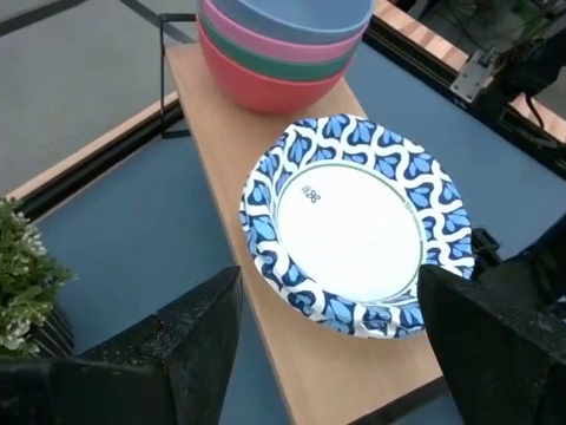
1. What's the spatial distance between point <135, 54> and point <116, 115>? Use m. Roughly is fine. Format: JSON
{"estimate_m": 0.35}
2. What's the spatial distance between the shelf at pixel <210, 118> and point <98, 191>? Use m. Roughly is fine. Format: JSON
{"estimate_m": 0.19}
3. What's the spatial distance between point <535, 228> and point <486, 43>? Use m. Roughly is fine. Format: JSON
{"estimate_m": 1.82}
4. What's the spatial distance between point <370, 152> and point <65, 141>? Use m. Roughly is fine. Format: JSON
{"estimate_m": 1.36}
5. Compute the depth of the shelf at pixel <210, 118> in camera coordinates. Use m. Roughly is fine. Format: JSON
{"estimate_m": 0.36}
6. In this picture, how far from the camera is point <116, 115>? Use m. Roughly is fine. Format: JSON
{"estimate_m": 1.47}
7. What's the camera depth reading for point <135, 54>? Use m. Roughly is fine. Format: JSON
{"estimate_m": 1.65}
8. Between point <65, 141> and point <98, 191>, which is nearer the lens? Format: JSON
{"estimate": "point <98, 191>"}
